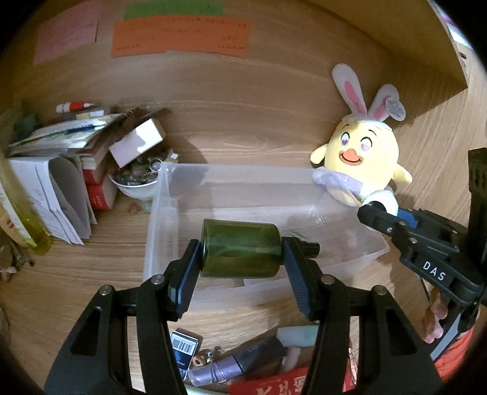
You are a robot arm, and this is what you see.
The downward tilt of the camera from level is 41 degrees.
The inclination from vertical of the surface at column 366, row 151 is 21 degrees.
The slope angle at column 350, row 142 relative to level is 75 degrees.
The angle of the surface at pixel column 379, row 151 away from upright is 32 degrees.
